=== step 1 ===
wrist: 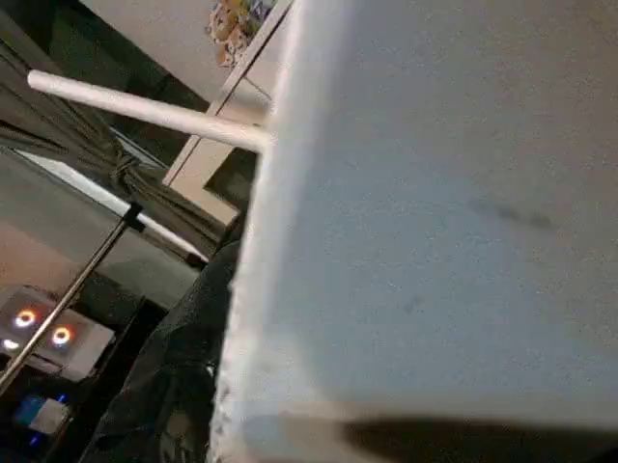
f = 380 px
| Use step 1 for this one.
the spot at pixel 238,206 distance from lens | 0.890 m |
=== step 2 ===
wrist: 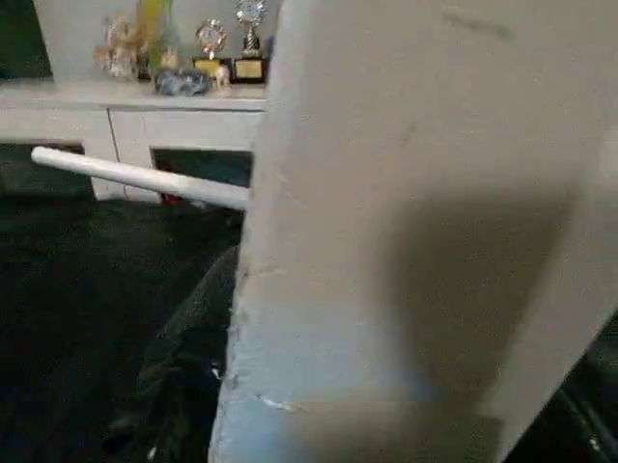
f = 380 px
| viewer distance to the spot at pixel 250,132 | 0.555 m |
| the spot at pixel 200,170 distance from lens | 0.606 m |
